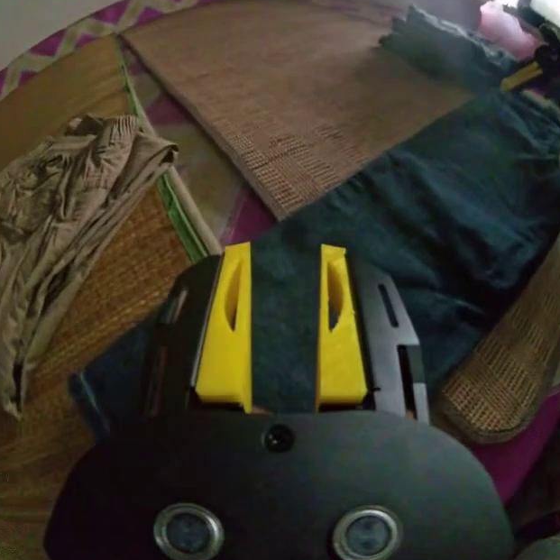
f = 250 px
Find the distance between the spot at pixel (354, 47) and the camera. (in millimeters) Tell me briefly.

Close to 675 millimetres.

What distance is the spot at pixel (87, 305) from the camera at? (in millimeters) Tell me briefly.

Around 320 millimetres.

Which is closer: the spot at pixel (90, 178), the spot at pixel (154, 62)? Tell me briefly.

The spot at pixel (90, 178) is in front.

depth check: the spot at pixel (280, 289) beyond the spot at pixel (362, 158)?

nope

